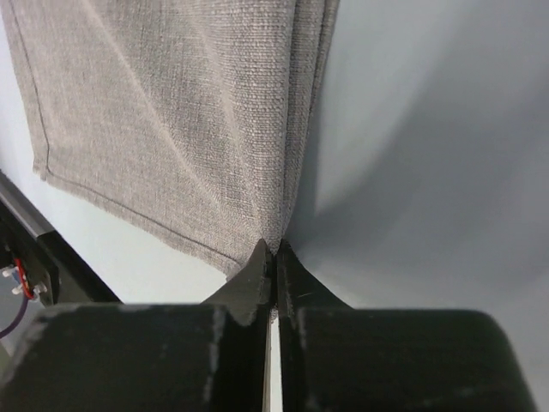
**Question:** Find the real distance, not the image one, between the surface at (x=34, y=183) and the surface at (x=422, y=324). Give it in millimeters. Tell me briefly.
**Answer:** My estimate is 371 mm.

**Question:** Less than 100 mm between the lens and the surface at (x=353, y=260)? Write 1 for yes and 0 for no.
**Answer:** 0

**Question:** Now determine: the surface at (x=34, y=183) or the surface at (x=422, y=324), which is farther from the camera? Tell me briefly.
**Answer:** Looks like the surface at (x=34, y=183).

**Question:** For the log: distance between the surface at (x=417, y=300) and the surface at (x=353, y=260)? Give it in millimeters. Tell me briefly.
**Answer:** The distance is about 28 mm.

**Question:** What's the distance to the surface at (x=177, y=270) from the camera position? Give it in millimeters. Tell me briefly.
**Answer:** Close to 214 mm.

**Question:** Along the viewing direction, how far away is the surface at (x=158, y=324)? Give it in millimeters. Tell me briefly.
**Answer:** 33 mm from the camera.

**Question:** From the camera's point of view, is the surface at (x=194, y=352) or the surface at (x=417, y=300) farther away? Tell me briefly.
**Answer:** My answer is the surface at (x=417, y=300).

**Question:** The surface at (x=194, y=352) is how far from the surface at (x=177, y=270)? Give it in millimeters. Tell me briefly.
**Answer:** They're about 194 mm apart.

